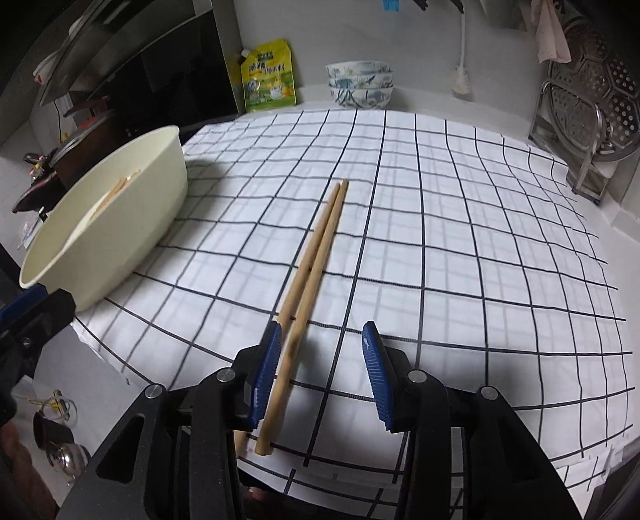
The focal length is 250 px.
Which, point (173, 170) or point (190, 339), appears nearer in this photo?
point (190, 339)

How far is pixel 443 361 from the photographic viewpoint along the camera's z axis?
0.12 m

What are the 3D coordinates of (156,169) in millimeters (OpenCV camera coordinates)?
(-149, -93, 170)

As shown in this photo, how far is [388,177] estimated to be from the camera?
0.776 ft

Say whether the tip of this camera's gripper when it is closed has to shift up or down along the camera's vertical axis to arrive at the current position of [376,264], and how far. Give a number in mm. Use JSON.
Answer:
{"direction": "up", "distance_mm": 43}

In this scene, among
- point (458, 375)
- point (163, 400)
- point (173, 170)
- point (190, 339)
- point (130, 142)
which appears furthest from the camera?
point (130, 142)

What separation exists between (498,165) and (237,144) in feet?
1.28

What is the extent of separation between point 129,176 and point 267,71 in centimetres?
36.6

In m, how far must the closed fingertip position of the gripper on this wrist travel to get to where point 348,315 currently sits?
0.03

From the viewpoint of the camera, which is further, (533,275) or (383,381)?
(533,275)

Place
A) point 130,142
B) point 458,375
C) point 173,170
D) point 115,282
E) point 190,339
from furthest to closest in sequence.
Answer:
point 130,142 → point 173,170 → point 115,282 → point 190,339 → point 458,375

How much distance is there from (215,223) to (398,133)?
0.899 feet

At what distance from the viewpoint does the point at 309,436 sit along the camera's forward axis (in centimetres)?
10.9

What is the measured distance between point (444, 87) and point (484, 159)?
24.0 centimetres

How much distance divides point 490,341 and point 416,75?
1.654 ft

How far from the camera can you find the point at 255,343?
144 mm

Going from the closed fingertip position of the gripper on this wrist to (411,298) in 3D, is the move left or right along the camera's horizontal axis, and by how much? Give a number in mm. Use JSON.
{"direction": "right", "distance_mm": 58}

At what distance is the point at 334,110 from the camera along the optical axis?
340mm

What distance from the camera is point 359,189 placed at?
22.7 centimetres

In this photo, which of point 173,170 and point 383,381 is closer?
point 383,381

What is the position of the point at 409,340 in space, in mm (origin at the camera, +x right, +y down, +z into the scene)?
(53, 40, 136)

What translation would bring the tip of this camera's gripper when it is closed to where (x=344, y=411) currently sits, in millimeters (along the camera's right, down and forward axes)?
(11, 37, -13)

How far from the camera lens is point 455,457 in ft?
0.29

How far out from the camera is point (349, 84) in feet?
1.01

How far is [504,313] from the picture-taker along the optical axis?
0.446 ft

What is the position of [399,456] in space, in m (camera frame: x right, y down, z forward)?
(0.041, 0.095, 0.096)

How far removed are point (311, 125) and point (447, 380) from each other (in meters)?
0.37
